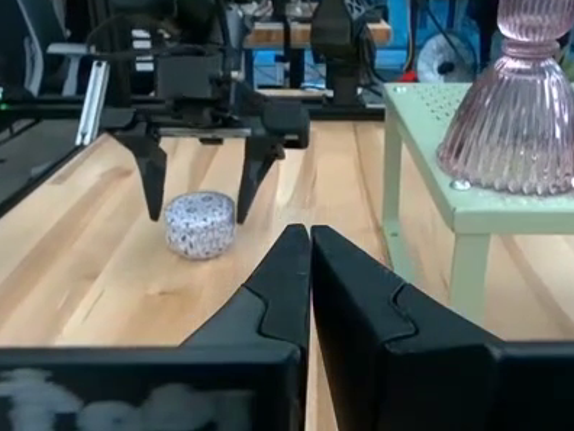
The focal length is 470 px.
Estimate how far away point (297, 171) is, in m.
0.565
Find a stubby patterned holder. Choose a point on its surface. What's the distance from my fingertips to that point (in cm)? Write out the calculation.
Where the fingertips would meet: pixel (319, 251), depth: about 10.9 cm
Stubby patterned holder: pixel (199, 211), depth: about 39.7 cm
Ahead = object depth - fingertip depth = 39.7 - 10.9 = 28.8 cm
Right of the fingertips: about -7.3 cm
Down from the fingertips: about 1.5 cm
Distance = sqrt(ahead^2 + right^2 + down^2) = sqrt(28.8^2 + (-7.3)^2 + 1.5^2) = 29.7 cm
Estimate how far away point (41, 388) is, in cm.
3.3
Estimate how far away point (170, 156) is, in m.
0.617
